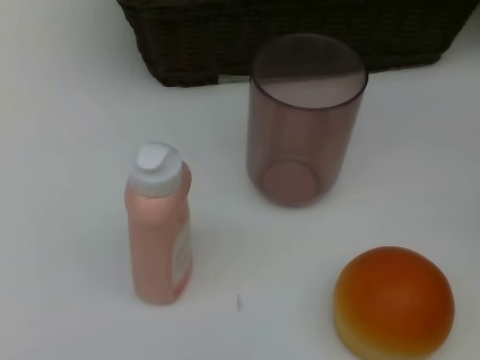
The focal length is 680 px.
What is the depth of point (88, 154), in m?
0.49
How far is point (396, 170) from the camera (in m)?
0.49
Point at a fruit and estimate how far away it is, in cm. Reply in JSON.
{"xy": [394, 307], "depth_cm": 36.9}
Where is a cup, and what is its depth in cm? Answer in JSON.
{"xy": [304, 120], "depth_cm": 38.5}
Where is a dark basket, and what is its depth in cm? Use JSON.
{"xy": [290, 7], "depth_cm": 47.2}
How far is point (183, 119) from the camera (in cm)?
51.4
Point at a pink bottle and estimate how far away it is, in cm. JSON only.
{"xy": [160, 226], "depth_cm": 35.0}
